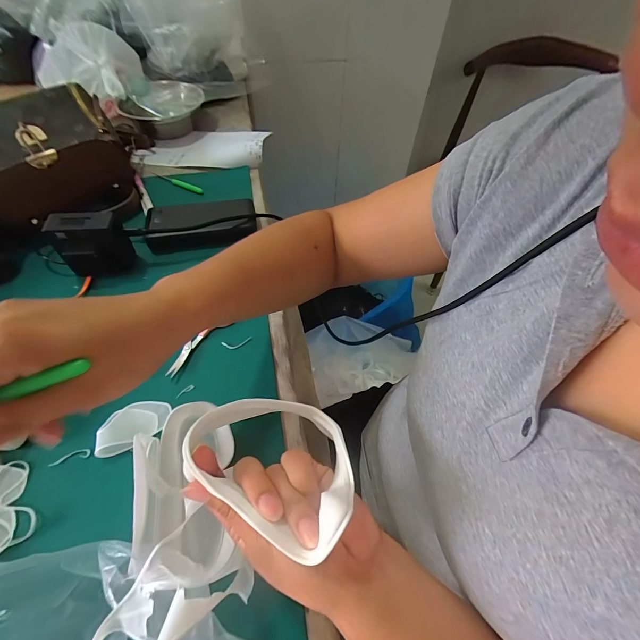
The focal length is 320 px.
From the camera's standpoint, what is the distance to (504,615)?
18.6cm

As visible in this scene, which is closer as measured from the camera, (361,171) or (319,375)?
(319,375)

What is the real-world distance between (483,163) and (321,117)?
89.3 cm

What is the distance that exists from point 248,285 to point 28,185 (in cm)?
40.7

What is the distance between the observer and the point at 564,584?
0.16 meters

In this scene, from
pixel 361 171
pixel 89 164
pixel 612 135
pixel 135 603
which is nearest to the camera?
pixel 612 135

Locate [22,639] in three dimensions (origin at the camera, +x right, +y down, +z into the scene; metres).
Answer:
(-0.206, 0.221, 0.224)

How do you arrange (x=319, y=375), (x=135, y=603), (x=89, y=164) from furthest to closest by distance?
(x=319, y=375), (x=89, y=164), (x=135, y=603)

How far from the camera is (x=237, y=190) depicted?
574mm

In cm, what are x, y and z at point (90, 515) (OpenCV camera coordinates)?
(-20.6, 17.5, 29.0)

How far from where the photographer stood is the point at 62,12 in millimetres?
656

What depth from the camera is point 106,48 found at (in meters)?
0.61

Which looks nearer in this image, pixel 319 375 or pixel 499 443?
pixel 499 443

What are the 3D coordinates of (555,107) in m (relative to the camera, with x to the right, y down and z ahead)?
(0.152, -0.138, 0.209)

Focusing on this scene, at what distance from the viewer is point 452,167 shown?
0.26 m

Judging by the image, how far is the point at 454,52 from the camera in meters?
1.01

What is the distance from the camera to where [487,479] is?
20.4cm

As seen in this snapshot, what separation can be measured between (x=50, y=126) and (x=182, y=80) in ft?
0.98

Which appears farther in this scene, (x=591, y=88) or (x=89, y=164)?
(x=89, y=164)

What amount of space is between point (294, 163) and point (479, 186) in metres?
0.96

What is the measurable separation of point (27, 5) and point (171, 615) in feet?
3.47

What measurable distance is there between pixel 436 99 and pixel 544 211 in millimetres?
1174

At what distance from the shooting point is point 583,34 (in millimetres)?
958
